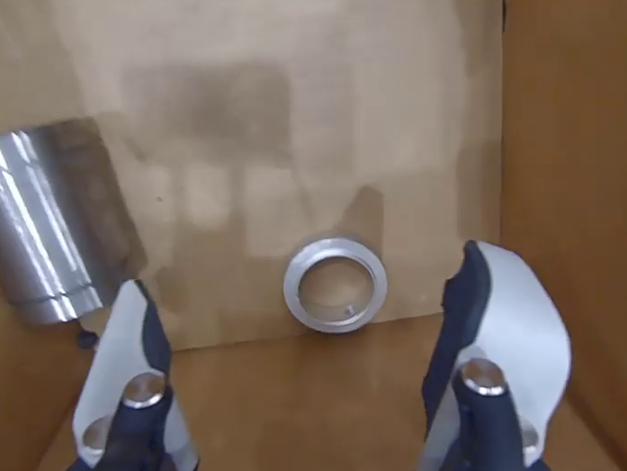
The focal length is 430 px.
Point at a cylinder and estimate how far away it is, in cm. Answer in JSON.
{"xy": [37, 199], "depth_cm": 14.7}
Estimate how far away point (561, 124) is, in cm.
13.9
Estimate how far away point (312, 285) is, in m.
0.22
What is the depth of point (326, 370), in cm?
20.3
